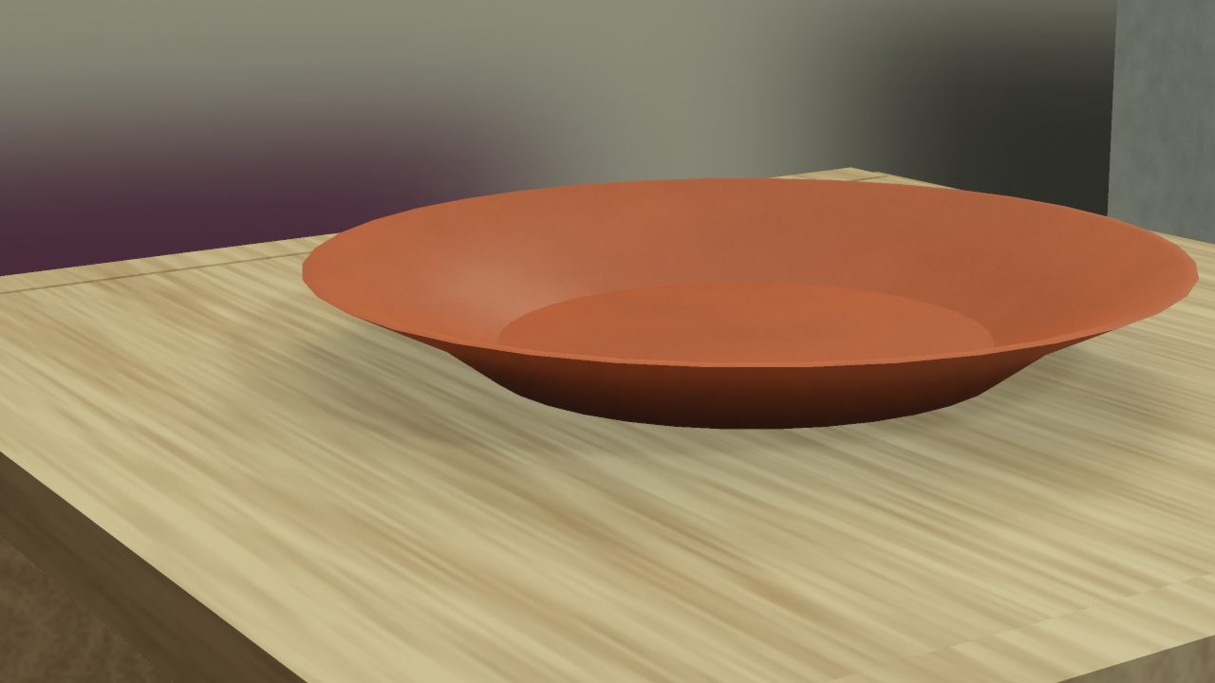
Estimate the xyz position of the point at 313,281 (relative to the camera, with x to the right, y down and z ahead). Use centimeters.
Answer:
(-5.8, -1.2, 43.5)

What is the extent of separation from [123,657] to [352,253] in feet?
0.491

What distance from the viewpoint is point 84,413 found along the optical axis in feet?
1.389

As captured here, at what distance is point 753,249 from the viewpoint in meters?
0.519

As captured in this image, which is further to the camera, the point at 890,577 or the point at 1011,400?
the point at 1011,400

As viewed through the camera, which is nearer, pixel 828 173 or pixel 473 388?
pixel 473 388

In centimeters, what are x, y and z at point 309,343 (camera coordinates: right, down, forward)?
(-6.4, 0.1, 47.4)

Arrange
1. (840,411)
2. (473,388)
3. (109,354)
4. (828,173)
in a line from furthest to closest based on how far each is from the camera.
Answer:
(828,173), (109,354), (473,388), (840,411)

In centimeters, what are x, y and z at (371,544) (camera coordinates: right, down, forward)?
(-3.7, 3.2, 34.9)

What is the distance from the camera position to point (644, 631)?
0.312m

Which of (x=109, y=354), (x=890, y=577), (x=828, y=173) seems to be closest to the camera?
(x=890, y=577)

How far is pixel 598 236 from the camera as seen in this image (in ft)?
1.700

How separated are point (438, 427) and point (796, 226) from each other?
0.468 ft

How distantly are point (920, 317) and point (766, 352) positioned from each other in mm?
45

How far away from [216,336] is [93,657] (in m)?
0.117

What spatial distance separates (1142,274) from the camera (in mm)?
449

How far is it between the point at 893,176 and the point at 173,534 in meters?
0.356

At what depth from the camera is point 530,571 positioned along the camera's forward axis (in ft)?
1.103

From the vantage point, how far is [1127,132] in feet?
18.483

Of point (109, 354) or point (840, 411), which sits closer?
point (840, 411)

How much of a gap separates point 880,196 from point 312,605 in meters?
0.242

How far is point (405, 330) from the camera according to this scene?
0.395m

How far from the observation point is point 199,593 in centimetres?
32.8
